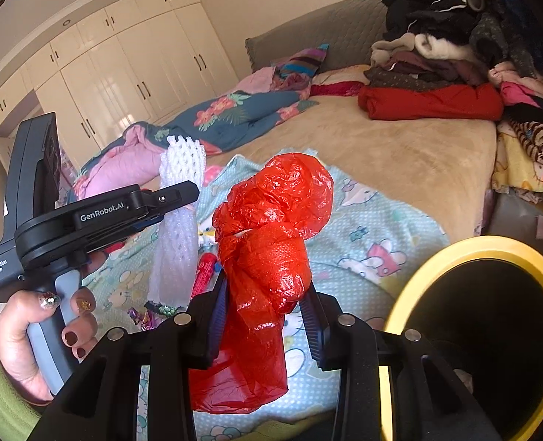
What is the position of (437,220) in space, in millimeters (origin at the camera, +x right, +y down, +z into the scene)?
(263, 0, 289)

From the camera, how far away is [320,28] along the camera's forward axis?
3.774 feet

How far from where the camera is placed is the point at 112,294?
16.00 inches

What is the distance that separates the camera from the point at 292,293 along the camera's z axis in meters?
0.097

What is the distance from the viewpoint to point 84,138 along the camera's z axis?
1839mm

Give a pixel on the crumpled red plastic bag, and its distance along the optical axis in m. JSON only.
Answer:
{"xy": [273, 236], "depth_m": 0.104}

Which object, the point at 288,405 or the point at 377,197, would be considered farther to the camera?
the point at 377,197

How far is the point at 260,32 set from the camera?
1.786 meters

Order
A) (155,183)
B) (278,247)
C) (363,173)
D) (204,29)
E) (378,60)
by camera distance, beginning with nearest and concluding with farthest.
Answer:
1. (278,247)
2. (363,173)
3. (378,60)
4. (155,183)
5. (204,29)

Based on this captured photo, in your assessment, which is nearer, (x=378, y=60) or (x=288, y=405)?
(x=288, y=405)

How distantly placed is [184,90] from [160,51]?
66.0 cm

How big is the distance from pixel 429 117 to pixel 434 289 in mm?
588

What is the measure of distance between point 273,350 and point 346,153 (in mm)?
528

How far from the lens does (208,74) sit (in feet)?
8.007

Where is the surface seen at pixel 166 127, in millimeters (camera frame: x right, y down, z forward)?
(-579, -515, 1091)

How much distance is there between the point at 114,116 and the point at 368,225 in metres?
2.855

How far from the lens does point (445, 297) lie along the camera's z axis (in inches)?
7.62

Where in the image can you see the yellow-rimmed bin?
[480, 243]

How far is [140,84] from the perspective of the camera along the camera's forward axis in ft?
6.597
